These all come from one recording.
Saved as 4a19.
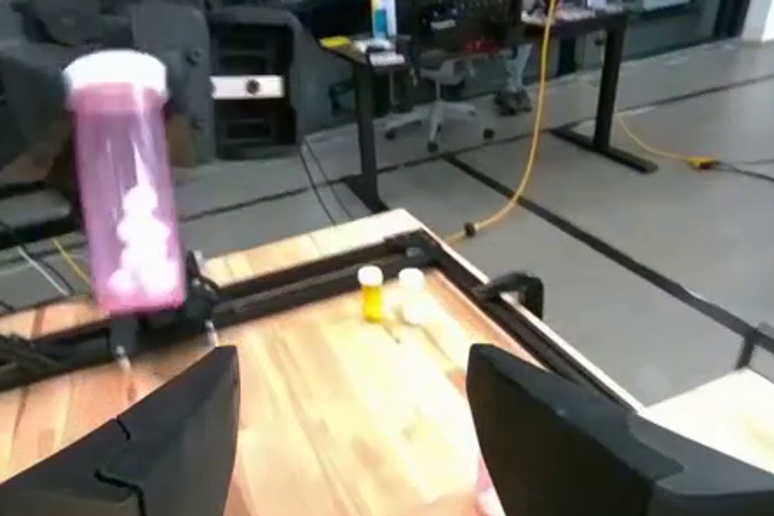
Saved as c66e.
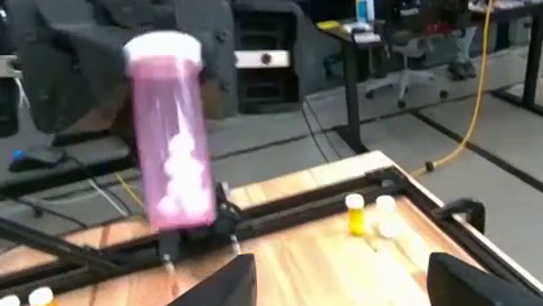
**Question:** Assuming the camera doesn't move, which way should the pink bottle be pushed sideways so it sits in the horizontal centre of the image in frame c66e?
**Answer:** right

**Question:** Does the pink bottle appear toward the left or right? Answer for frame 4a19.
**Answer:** left

